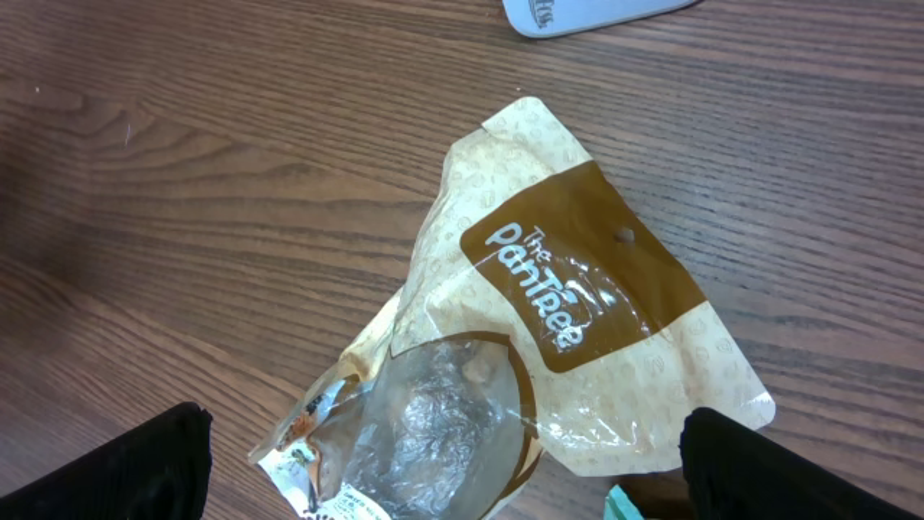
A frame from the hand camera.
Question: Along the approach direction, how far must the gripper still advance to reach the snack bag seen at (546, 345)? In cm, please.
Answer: 7 cm.

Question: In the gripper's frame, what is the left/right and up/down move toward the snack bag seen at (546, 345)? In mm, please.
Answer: Right: 32 mm, down: 30 mm.

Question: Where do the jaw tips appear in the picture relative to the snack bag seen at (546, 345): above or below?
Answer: Below.

